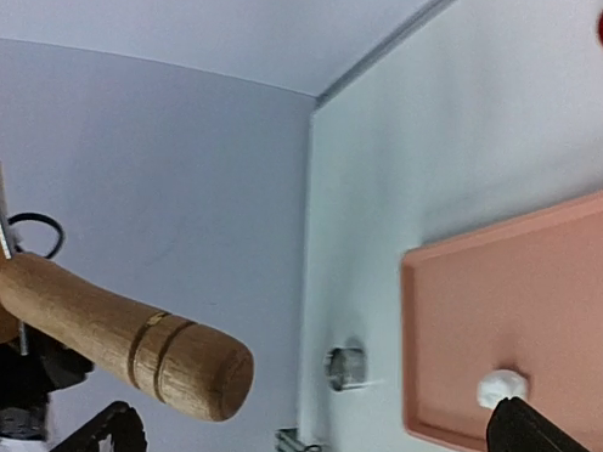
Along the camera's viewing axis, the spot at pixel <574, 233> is thirty-one centimetres out.
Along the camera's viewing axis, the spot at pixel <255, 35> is seventy-three centimetres out.
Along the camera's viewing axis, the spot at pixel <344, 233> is seventy-two centimetres out.
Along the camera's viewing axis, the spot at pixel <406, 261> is fifty-one centimetres out.
